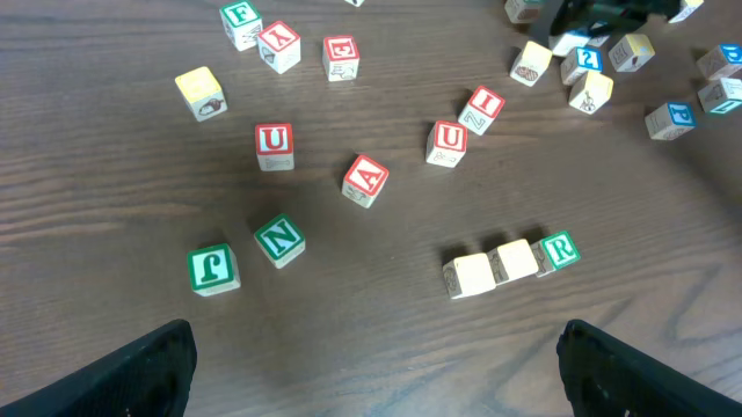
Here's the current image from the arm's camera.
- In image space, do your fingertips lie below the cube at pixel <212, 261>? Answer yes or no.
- Yes.
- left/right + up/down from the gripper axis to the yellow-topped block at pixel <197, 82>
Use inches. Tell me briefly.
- Shift 6.0 inches to the left and 1.1 inches up.
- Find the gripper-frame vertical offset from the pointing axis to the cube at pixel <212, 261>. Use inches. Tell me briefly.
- Move 3.2 inches down.
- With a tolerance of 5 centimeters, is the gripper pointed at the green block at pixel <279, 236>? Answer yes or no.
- no
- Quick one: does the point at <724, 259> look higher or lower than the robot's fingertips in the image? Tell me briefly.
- In the image, the point at <724, 259> appears higher than the robot's fingertips.
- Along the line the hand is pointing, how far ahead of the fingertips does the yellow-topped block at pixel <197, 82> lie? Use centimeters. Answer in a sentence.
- The approach depth from the fingertips to the yellow-topped block at pixel <197, 82> is about 26.8 centimeters.
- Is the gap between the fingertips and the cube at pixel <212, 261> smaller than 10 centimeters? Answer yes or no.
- no
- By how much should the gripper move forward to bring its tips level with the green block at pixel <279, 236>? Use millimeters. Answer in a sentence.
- The gripper's remaining advance to be level with the green block at pixel <279, 236> is 179 millimeters.
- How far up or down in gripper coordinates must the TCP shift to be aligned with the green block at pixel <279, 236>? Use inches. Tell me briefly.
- Shift 2.9 inches down.
